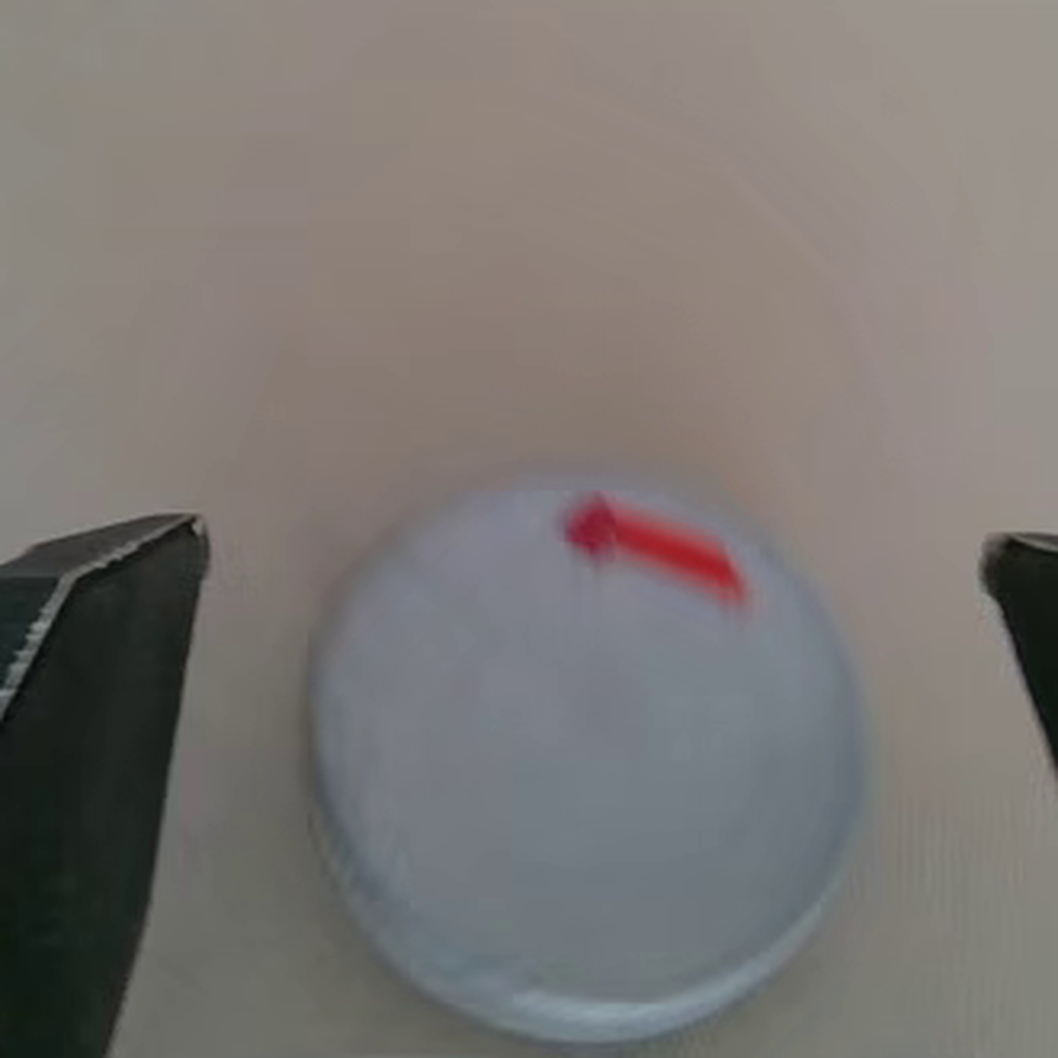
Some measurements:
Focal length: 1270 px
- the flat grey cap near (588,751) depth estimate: 0.12 meters
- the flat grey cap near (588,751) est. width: 0.05 meters
